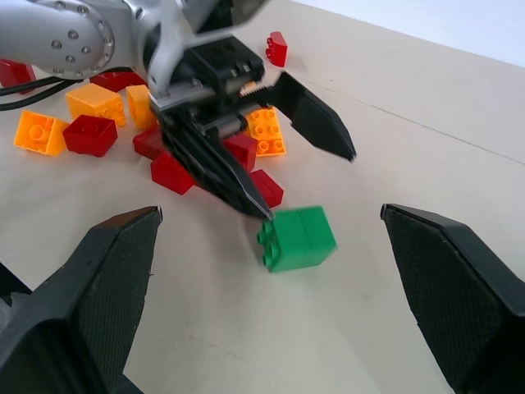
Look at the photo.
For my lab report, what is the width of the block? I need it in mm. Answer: 48 millimetres
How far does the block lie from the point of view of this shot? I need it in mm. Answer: 201 millimetres
